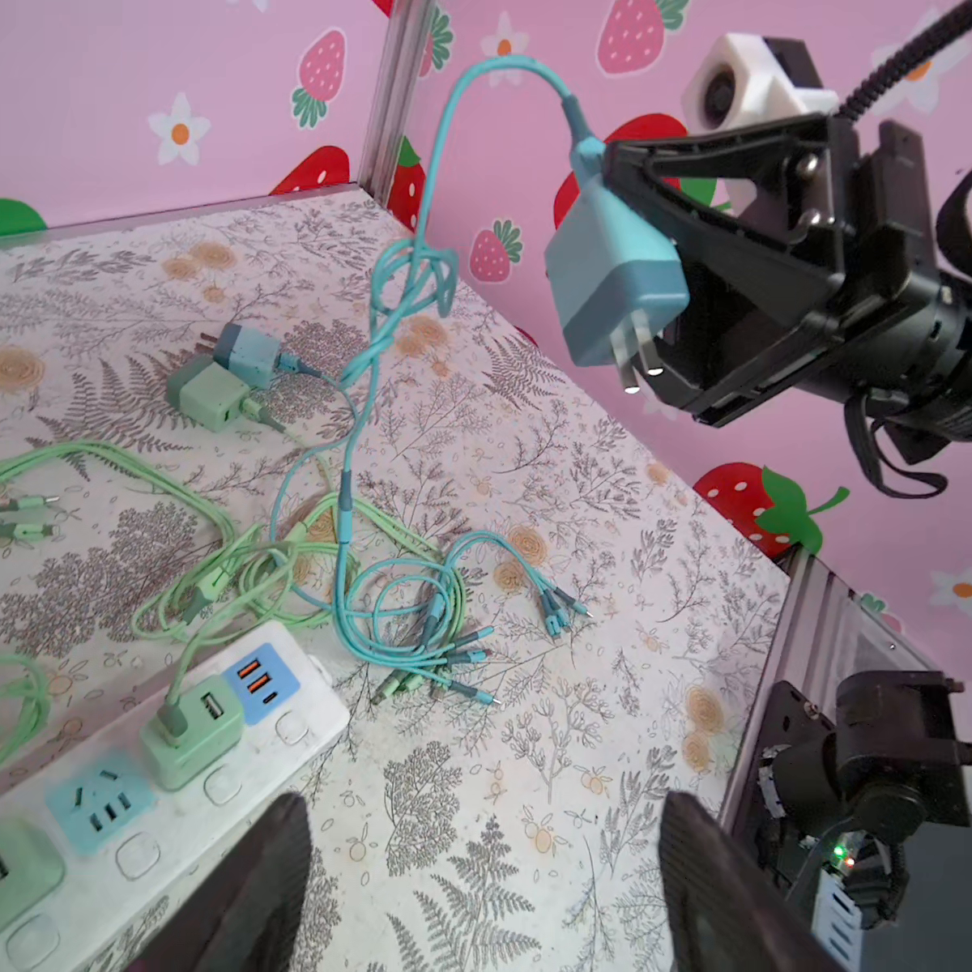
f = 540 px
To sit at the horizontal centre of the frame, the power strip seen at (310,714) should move right.
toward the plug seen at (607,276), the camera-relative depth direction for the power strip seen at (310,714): closer
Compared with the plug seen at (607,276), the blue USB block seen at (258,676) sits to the left in the photo.
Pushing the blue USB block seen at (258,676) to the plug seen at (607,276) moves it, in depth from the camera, closer
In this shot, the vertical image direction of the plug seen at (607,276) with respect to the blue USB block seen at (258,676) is up.
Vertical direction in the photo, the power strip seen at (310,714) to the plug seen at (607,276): up.
